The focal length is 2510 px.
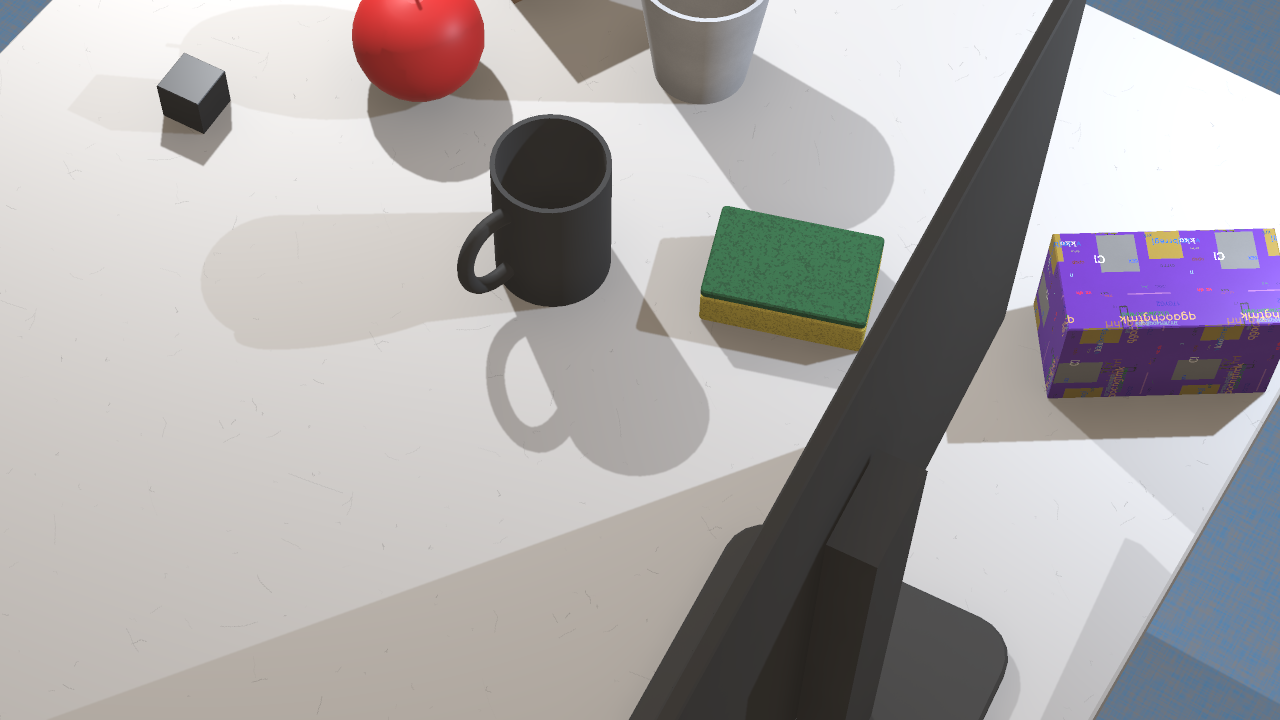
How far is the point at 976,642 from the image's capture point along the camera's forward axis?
138.1 centimetres

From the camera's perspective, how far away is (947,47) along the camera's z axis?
5.295 ft

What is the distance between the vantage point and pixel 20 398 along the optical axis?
1.465m

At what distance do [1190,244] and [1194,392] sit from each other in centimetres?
9.2

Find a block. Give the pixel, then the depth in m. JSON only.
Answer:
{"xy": [194, 93], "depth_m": 1.547}

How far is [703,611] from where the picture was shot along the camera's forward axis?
138.9 centimetres

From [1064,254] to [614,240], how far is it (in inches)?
10.83

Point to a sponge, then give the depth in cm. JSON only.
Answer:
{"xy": [791, 278], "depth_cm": 148.0}

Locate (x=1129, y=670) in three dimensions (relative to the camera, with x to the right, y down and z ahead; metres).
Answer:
(0.446, 0.283, 2.288)

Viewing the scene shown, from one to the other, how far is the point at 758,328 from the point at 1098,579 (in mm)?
249

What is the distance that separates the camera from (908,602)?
1.394 m

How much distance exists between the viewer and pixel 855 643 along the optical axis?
3.840 feet

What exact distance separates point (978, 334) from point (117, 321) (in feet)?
1.700

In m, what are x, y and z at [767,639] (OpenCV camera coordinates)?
(0.055, 0.120, 1.073)

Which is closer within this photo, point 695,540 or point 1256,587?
point 695,540

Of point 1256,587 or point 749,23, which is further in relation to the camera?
point 1256,587

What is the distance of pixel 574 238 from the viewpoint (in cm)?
144.8

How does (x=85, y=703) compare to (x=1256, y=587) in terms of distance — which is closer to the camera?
(x=85, y=703)

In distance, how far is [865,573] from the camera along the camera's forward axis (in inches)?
43.75
